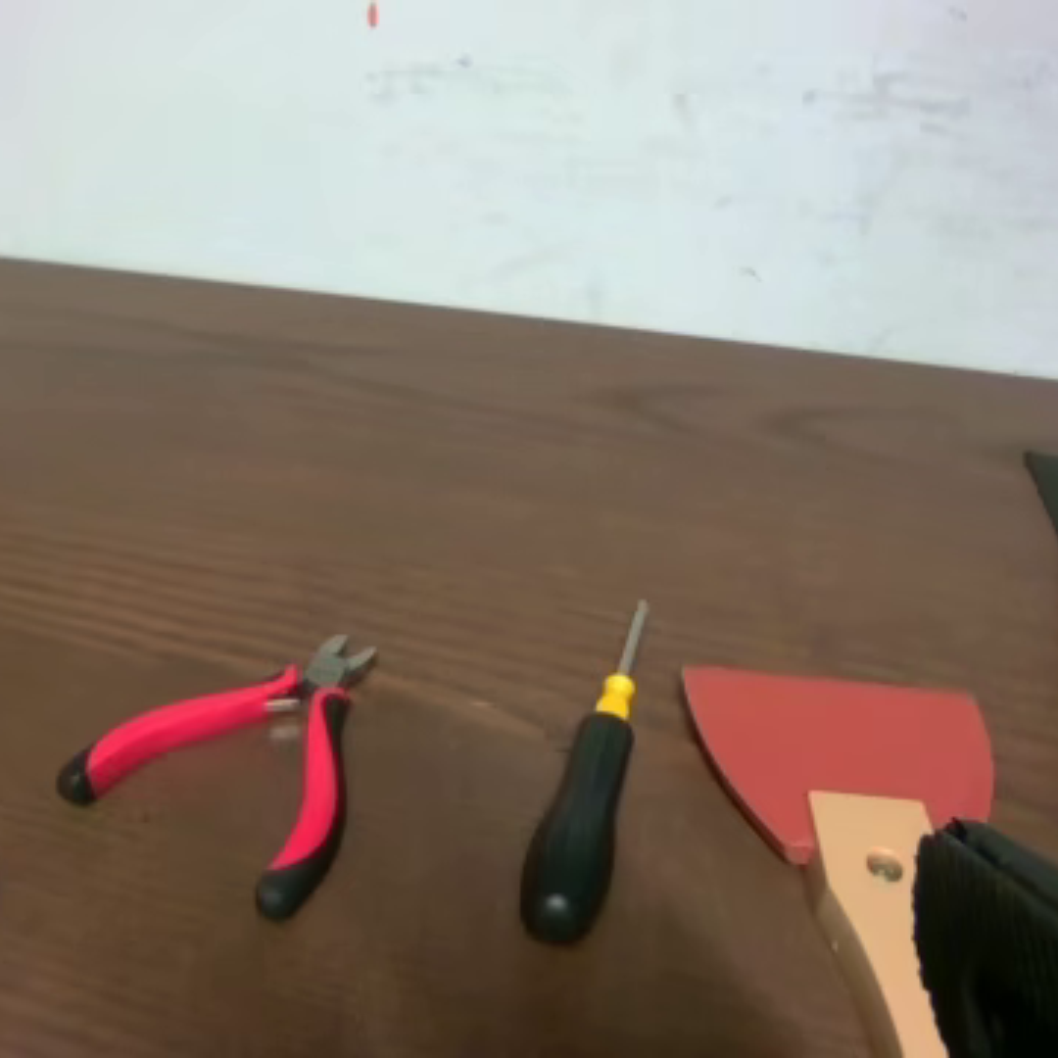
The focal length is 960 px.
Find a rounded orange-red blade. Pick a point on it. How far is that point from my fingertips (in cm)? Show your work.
Where the fingertips would meet: pixel (447, 869), depth ~ 9.5 cm
Rounded orange-red blade: pixel (797, 733), depth ~ 30.5 cm
Ahead = object depth - fingertip depth = 30.5 - 9.5 = 21.0 cm
Right of the fingertips ~ 11.0 cm
Down from the fingertips ~ 3.1 cm
Straight-line distance = sqrt(ahead**2 + right**2 + down**2) = sqrt(21.0**2 + 11.0**2 + 3.1**2) = 23.9 cm
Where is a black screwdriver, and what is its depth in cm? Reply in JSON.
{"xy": [571, 850], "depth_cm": 26.3}
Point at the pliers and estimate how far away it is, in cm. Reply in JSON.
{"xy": [198, 718], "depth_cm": 30.8}
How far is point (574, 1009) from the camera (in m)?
0.242
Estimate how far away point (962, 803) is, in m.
0.281
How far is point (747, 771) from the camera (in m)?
0.293
